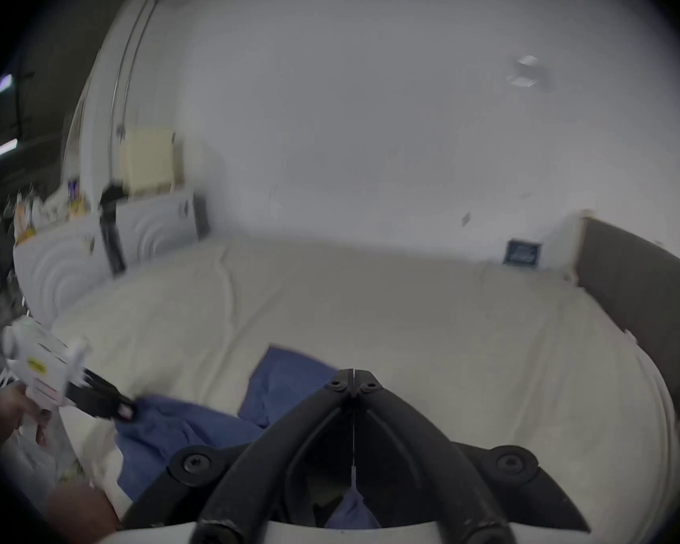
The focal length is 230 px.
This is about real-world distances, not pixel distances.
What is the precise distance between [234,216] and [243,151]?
418mm

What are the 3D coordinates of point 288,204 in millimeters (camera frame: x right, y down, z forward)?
(-280, -364, 1173)

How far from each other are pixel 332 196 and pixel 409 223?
39.0 cm

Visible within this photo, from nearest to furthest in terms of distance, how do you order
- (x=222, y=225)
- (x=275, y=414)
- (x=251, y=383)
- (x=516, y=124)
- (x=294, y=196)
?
1. (x=275, y=414)
2. (x=251, y=383)
3. (x=516, y=124)
4. (x=294, y=196)
5. (x=222, y=225)

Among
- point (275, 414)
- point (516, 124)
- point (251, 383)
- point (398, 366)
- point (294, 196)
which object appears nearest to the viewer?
point (275, 414)

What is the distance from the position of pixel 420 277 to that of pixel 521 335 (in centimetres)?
38.8

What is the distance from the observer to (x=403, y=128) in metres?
0.836

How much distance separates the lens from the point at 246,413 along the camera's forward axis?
29.0 cm

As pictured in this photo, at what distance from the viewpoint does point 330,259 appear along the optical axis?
896 mm

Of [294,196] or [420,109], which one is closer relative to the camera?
[420,109]

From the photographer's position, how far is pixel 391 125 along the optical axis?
0.848 m

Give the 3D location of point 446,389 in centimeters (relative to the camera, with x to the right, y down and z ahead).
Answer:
(17.9, 20.2, 32.4)

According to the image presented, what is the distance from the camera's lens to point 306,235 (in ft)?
3.936

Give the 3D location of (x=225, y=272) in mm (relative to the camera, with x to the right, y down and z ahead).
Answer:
(-419, 1, 762)

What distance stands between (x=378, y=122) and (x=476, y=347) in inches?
37.72

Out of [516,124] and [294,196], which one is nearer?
[516,124]

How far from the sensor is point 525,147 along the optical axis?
65.5 centimetres

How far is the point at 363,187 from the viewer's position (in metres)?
0.998

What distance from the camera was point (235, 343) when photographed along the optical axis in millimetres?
434

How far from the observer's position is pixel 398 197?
37.71 inches

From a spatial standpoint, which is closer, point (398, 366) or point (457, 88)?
point (398, 366)

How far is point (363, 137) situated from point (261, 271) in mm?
728

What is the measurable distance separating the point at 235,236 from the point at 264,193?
30.4 centimetres
